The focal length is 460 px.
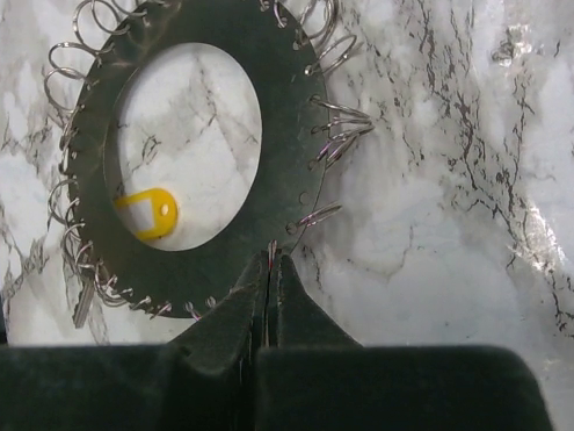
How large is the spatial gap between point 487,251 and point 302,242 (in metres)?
0.07

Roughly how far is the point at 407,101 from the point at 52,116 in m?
0.18

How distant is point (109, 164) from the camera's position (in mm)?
212

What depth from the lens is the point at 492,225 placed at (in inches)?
6.19

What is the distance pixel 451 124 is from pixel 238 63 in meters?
0.08

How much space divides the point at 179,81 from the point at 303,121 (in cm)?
6.9

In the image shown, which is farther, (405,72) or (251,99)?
(251,99)

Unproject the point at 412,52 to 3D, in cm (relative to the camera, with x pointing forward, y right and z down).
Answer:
(16.1, 4.5, -5.8)

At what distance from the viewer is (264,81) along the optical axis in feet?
0.56

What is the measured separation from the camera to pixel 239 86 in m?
0.19

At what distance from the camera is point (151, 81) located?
0.677 feet

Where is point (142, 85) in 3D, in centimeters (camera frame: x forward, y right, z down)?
(20.9, -6.7, -6.0)

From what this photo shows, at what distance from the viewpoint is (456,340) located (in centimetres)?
16.6

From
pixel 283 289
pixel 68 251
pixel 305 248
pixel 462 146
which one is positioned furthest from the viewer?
pixel 68 251

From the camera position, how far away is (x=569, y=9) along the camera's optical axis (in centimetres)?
14.1

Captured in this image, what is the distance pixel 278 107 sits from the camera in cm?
16.8

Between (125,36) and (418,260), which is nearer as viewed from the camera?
(418,260)

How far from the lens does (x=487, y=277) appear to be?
160 millimetres

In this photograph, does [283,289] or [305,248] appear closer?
[283,289]

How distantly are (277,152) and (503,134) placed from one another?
0.08m

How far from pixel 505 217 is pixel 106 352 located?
0.491 feet

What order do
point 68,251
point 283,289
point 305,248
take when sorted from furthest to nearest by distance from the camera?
point 68,251 > point 305,248 > point 283,289

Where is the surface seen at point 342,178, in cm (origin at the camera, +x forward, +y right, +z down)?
(17.6, 2.1, -1.4)
